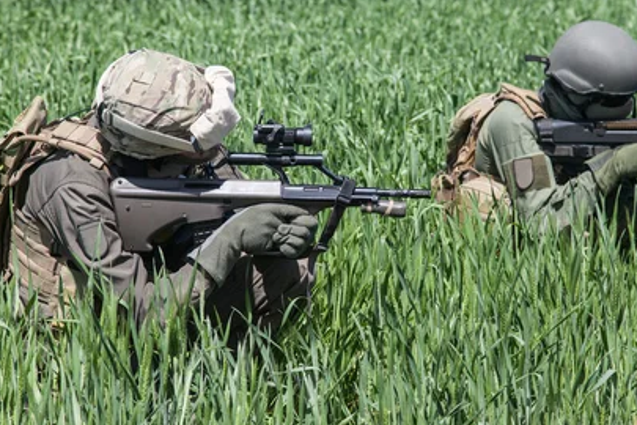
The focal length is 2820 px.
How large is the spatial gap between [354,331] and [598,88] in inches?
78.1

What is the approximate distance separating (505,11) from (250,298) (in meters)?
15.9

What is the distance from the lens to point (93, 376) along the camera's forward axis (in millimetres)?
6350

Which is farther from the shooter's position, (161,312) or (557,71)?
(557,71)

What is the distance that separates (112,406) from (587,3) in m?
19.3

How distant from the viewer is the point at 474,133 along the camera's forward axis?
10.1 m

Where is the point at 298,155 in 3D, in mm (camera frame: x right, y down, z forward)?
(-58, -162, 7946)

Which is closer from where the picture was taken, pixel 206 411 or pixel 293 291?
pixel 206 411

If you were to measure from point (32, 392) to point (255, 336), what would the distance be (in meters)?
0.95

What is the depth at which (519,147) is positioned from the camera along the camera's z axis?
31.3 ft

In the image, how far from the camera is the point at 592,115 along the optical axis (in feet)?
32.2

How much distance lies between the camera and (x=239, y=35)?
1946cm

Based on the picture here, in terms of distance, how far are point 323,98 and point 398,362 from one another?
7496 millimetres

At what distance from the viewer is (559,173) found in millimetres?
9902

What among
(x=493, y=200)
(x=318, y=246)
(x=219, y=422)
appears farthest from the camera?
(x=493, y=200)

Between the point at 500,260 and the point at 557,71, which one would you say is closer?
the point at 500,260

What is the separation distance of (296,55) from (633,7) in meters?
7.68

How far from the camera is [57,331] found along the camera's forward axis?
25.2 feet

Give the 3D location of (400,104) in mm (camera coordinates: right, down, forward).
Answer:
(404, -532, 13915)

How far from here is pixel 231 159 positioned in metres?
7.93

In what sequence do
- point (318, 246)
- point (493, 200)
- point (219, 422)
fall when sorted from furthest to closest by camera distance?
point (493, 200), point (318, 246), point (219, 422)

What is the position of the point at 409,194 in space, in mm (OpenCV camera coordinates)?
(254, -50, 7852)

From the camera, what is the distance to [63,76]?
15.5 m
